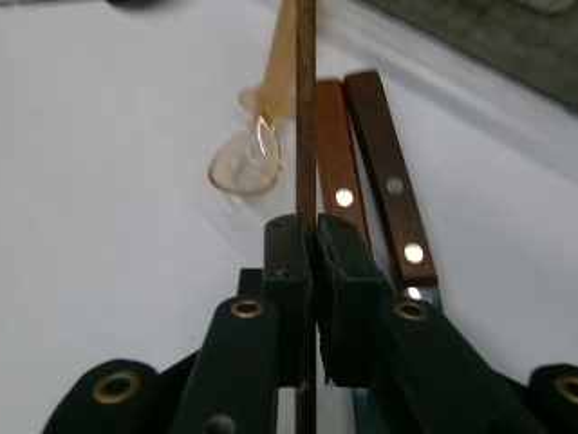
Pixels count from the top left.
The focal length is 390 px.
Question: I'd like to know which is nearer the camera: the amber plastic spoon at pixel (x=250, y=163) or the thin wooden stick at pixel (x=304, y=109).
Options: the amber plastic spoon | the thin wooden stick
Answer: the thin wooden stick

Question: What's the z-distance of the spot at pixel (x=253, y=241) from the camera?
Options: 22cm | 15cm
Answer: 15cm

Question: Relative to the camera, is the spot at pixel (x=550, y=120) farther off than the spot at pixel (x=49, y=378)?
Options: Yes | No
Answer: Yes

